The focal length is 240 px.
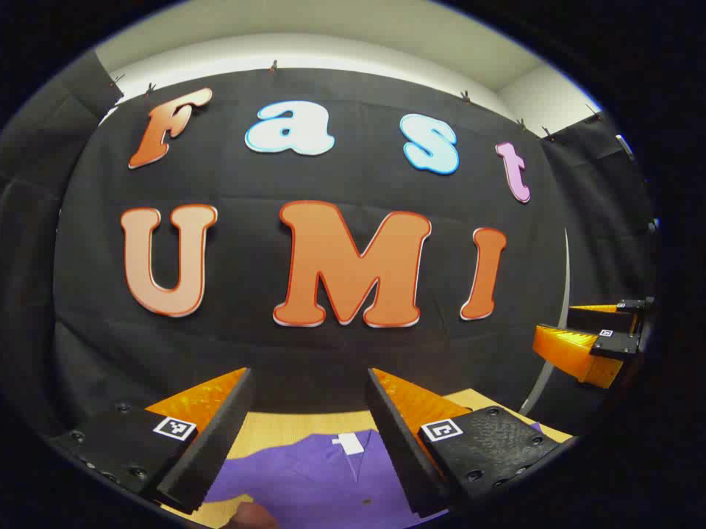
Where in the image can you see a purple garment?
(316, 477)

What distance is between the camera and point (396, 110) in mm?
608

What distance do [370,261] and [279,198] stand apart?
280 mm

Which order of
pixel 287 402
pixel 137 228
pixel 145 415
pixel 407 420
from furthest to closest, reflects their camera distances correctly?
pixel 287 402, pixel 137 228, pixel 407 420, pixel 145 415

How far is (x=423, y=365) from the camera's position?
0.625 metres

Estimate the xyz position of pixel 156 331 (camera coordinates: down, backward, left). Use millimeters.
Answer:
(213, -453, 528)

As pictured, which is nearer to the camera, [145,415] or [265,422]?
[145,415]

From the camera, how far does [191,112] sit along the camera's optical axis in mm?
480

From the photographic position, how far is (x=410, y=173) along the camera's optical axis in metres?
0.601

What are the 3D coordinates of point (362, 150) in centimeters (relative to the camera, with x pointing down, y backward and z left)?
(-35.4, -57.9, -3.9)

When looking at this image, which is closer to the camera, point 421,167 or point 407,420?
point 407,420

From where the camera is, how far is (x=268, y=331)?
52.8cm

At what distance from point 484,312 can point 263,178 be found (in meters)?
0.788

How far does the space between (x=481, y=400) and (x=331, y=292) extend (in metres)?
0.783

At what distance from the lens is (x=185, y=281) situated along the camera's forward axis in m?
0.474

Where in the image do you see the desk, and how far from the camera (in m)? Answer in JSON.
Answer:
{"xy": [279, 430], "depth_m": 0.496}

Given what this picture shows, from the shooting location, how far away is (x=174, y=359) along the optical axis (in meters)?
0.465

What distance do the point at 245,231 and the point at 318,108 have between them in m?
0.483

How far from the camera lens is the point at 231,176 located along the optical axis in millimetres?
508
